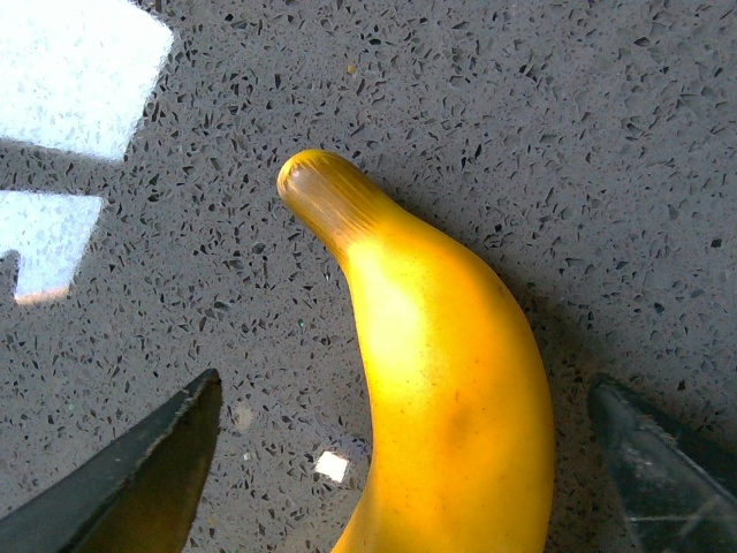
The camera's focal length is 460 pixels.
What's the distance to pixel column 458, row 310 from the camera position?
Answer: ~87 mm
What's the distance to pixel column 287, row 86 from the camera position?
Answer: ~116 mm
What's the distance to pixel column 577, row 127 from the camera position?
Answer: ~108 mm
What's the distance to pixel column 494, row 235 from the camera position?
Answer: ~114 mm
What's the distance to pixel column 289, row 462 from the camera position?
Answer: ~129 mm
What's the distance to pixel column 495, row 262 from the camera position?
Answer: ~115 mm
